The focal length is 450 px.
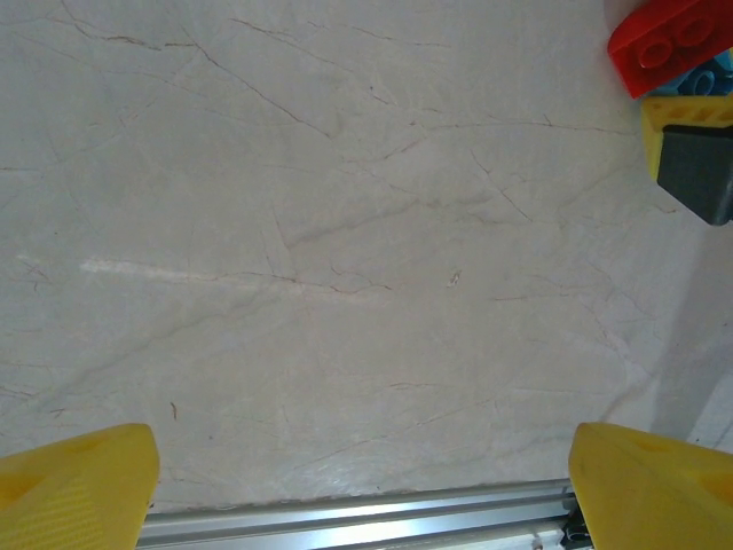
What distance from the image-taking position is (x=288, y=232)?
0.200 metres

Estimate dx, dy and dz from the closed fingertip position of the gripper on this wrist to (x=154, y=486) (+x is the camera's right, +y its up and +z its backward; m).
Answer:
(-0.044, -0.009, 0.000)

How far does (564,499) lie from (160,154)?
43.5cm

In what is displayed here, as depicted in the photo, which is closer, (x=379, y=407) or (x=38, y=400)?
(x=38, y=400)

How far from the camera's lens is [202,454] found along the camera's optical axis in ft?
0.783

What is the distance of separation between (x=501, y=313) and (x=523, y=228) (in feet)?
0.177

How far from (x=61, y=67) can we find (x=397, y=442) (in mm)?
259

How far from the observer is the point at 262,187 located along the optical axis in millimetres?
187

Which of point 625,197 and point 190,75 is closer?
point 190,75

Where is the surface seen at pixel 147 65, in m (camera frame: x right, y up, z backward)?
(-0.074, 0.073, -0.155)

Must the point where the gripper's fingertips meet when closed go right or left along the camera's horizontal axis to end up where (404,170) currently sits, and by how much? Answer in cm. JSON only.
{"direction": "right", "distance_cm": 2.0}

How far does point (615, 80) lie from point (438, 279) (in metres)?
0.135

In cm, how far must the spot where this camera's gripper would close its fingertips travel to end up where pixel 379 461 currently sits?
21.7

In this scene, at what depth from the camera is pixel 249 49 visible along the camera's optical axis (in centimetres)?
16.4

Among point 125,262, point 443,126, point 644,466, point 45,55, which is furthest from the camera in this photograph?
point 443,126

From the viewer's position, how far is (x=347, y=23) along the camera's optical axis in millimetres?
171

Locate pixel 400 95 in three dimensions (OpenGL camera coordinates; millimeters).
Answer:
(17, 77, -191)

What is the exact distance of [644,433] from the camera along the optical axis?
82 millimetres

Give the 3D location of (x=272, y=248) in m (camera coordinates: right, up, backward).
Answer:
(-0.039, 0.013, -0.201)

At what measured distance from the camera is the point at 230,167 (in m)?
0.180

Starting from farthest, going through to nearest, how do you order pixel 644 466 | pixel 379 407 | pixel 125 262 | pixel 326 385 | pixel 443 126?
pixel 379 407 > pixel 326 385 > pixel 443 126 > pixel 125 262 > pixel 644 466

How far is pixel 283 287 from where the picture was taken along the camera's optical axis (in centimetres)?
21.2

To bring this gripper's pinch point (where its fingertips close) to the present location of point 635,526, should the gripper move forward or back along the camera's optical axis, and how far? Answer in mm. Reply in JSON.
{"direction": "back", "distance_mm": 20}

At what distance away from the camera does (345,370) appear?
24.8 centimetres

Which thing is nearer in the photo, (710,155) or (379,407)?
(710,155)

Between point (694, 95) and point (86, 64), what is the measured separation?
25.6 centimetres

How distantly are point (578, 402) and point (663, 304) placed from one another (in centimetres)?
9.6
